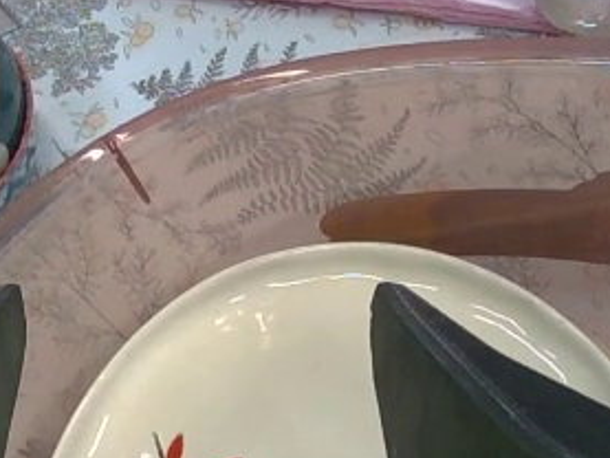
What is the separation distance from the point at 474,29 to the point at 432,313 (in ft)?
1.111

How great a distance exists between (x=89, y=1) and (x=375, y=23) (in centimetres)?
16.3

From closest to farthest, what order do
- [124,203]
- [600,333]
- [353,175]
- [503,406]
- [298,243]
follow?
[503,406] → [124,203] → [353,175] → [298,243] → [600,333]

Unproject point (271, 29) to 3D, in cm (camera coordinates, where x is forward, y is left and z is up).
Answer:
(45.9, 1.8, 10.6)

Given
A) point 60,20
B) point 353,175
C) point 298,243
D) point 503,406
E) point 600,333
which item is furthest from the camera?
point 60,20

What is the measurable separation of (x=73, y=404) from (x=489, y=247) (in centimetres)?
16.4

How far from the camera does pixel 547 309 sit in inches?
11.57

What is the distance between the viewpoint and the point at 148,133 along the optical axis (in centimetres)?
25.4

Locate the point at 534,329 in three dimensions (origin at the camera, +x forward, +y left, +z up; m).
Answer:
(0.295, -0.074, -0.032)

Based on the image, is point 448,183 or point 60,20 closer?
point 448,183

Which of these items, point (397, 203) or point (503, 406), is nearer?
point (503, 406)

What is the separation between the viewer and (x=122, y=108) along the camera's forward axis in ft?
1.473

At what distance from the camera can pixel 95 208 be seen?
257 mm

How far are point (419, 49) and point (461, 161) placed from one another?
47mm

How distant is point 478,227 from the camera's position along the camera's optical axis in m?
0.321

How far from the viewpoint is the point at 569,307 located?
38.2 centimetres

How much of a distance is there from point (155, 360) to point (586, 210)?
160 millimetres

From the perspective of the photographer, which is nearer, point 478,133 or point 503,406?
point 503,406

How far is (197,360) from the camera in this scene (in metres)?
0.312

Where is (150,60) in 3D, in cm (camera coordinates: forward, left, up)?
(46.0, 8.3, 9.1)

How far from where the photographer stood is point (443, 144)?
282 mm

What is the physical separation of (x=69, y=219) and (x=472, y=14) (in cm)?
25.7

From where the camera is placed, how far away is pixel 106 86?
0.456 m
